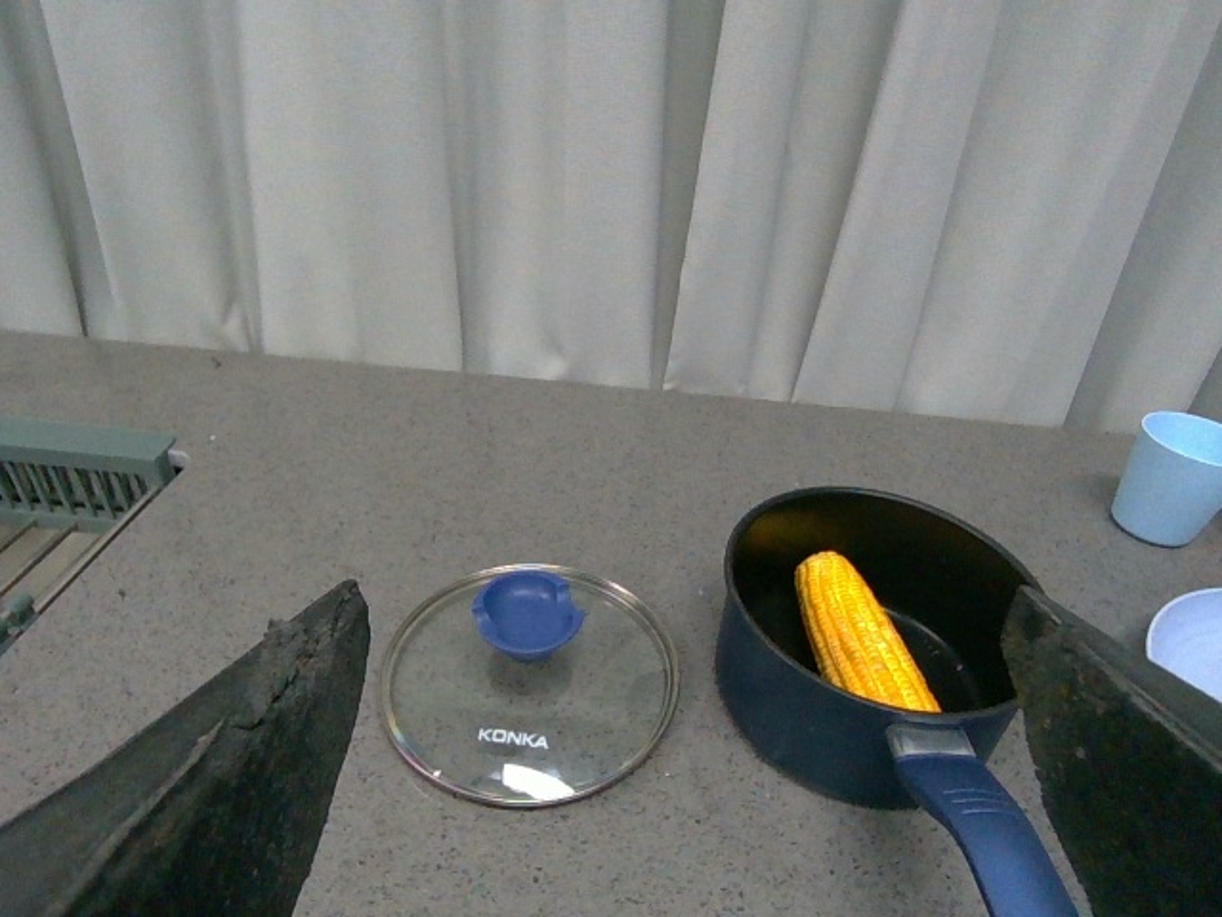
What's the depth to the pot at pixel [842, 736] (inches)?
around 13.8in
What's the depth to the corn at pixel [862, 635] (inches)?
around 15.7in
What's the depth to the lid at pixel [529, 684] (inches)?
around 17.0in
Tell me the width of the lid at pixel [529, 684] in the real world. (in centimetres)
around 16.7cm
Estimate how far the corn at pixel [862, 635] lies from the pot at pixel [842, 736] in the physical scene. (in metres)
around 0.065m
